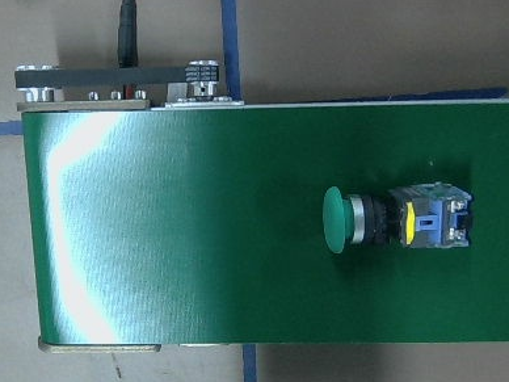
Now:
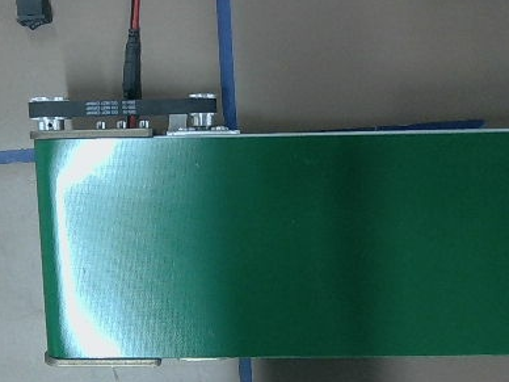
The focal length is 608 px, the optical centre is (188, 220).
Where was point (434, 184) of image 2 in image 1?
[455, 160]
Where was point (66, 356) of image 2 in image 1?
[60, 342]
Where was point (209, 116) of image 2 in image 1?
[210, 85]
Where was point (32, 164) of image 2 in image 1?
[20, 138]
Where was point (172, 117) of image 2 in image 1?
[171, 86]
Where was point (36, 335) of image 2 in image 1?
[29, 316]
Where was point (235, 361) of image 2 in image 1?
[237, 346]
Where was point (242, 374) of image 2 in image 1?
[245, 357]
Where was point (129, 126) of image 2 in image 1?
[124, 97]
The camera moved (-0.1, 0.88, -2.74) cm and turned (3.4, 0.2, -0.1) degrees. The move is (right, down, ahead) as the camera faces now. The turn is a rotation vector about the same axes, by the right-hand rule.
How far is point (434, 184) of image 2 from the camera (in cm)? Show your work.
In image 1: (455, 160)
Lens distortion: small
With the camera's turn undone = (455, 160) rotated by (-3.4, -0.2, 0.1) degrees = (451, 197)
Parallax in x = 451 - 434 = 17 px
Pixels from centre = 451 - 188 = 263 px
Depth = (focal length × move right - pixels from centre × move ahead) / parallax = (608 × (-0.1) - 263 × (-2.74)) / 17 = (-60.8 - (-720.62)) / 17 = 659.82 / 17 = 38.8 cm
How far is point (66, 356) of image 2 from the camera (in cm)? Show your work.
In image 1: (60, 342)
Lens distortion: small
With the camera's turn undone = (60, 342) rotated by (-3.4, -0.2, 0.1) degrees = (56, 380)
Parallax in y = 380 - 356 = 24 px
Pixels from centre = 380 - 220 = 160 px
Depth = (focal length × move down - pixels from centre × move ahead) / parallax = (608 × 0.88 - 160 × (-2.74)) / 24 = (535.04 - (-438.4)) / 24 = 973.44 / 24 = 40.6 cm
